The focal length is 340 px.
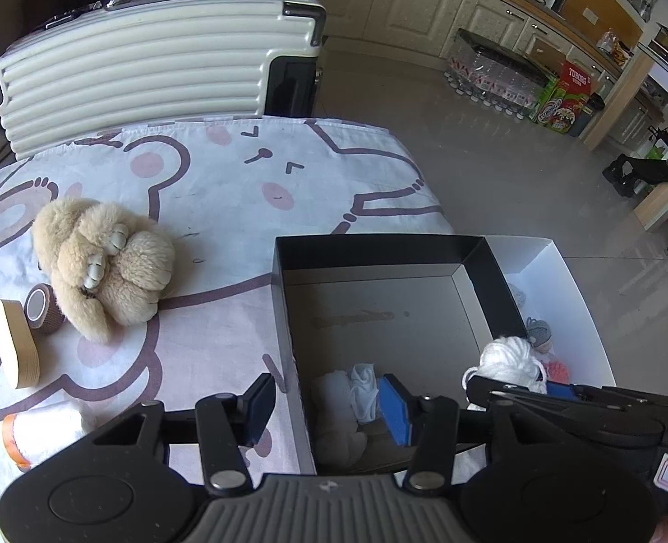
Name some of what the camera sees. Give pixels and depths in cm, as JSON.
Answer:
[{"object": "ball", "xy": [509, 362], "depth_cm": 19.0}, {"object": "white gauzy cloth", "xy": [362, 393], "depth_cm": 22.2}, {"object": "tan plush bear", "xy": [103, 262], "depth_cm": 21.8}, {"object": "ribbed suitcase", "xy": [148, 64], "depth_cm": 31.9}, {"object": "black box", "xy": [374, 247], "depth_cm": 28.0}]

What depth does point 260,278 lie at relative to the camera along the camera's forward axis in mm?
301

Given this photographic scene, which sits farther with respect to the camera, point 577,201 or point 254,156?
point 577,201

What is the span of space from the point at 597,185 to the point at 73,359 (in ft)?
5.519

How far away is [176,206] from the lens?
12.95 inches

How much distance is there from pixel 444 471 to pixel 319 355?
214mm

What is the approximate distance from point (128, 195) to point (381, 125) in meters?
0.685

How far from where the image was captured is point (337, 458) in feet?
0.659

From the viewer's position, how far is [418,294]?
0.325m

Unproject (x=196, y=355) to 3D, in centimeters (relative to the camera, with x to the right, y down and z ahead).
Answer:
(-11.0, 6.6, 24.9)

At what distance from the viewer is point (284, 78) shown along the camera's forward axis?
0.403 meters

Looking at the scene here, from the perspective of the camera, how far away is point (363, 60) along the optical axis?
1090mm

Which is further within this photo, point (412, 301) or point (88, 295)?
point (412, 301)

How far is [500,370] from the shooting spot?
0.617 ft

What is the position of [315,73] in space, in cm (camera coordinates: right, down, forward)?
(-2.5, -28.3, 42.2)

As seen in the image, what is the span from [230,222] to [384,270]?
16.0 centimetres

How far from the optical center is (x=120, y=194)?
12.79 inches
